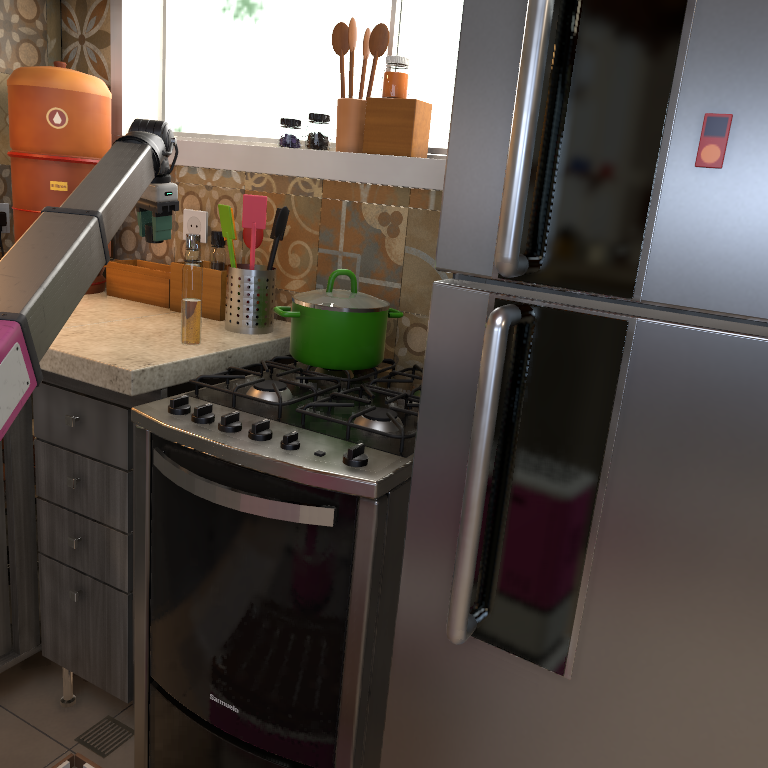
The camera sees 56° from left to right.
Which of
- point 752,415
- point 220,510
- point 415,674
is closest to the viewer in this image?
point 752,415

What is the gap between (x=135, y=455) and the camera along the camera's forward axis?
4.388 feet

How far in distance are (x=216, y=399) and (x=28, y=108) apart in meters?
1.012

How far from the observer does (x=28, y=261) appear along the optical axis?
98.0 cm

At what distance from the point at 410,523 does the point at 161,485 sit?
0.567 metres

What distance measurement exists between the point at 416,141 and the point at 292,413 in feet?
2.372

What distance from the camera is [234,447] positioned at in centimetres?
116.5

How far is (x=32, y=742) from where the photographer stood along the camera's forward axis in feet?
5.553

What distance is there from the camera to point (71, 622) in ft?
5.487

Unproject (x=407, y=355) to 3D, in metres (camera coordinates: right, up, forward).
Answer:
(0.056, 0.068, 1.745)

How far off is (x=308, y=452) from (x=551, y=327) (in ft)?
1.689

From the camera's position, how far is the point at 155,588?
4.535ft

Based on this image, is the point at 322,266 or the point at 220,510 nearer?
the point at 220,510

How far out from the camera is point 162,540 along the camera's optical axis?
1.339m

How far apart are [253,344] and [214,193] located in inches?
21.78

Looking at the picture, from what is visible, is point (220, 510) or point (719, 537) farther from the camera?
point (220, 510)

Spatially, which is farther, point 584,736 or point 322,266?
point 322,266

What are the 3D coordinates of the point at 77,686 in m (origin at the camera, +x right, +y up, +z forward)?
(-0.792, -0.782, 1.885)

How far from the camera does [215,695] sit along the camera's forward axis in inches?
51.81

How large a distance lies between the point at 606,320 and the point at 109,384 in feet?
3.124

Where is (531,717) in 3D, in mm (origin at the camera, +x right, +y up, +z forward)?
(181, -409, 894)

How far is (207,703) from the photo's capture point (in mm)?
1332

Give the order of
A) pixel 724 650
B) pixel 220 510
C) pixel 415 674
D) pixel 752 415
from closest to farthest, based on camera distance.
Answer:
pixel 752 415 → pixel 724 650 → pixel 415 674 → pixel 220 510
